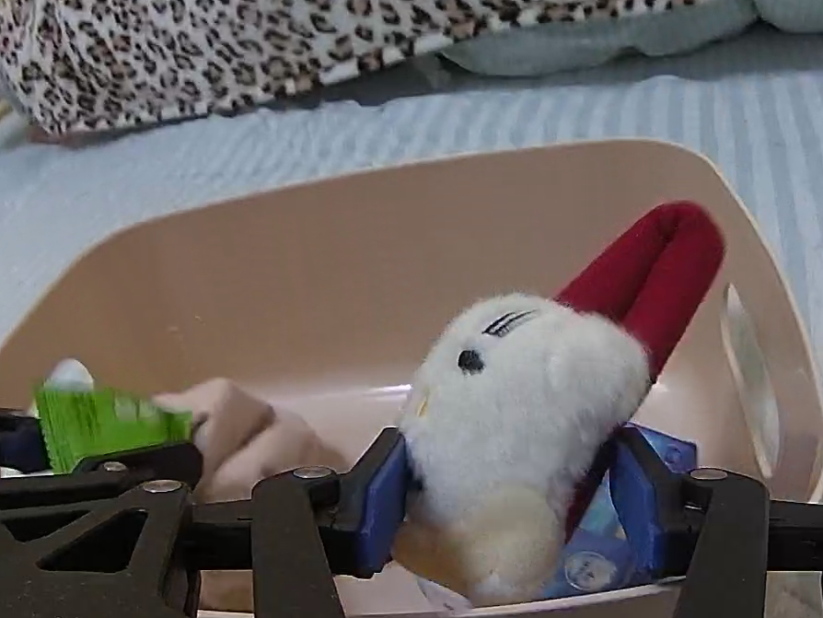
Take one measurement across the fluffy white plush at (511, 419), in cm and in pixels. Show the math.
Actual span: about 5.7 cm
Edge pixels: (429, 577), (570, 309)
Span in pixels = sqrt((570 - 429)^2 + (577 - 309)^2) = 303 px
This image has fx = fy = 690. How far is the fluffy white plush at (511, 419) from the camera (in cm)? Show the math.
Distance from the camera = focal length * actual span / span in pixels = 690 * 5.7 / 303 = 13.0 cm
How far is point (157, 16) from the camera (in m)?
0.651
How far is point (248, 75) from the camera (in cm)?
65.7
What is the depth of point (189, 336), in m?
0.324
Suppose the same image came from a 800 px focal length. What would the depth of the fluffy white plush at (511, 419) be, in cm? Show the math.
Distance from the camera = focal length * actual span / span in pixels = 800 * 5.7 / 303 = 15.0 cm
